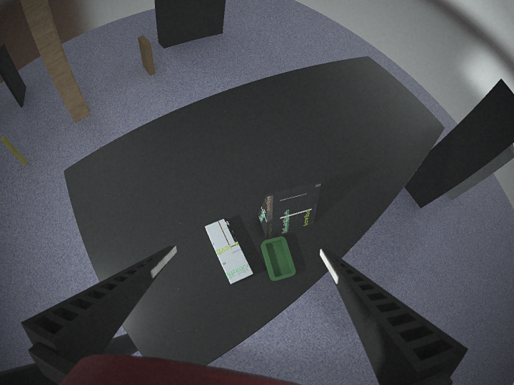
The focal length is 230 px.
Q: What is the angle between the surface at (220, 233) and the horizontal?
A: 0°.
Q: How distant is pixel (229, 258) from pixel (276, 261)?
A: 10 cm.
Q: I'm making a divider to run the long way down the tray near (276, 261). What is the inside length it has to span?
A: 8 cm.
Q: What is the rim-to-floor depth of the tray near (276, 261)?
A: 1 cm.
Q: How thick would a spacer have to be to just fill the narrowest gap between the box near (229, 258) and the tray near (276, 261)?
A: 4 cm.
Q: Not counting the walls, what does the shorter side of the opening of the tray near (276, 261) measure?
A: 4 cm.
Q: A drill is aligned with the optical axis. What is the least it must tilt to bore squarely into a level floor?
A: 28°.
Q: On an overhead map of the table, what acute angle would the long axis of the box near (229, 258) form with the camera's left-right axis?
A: 63°.
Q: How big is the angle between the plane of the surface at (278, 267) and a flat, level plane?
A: 0°.
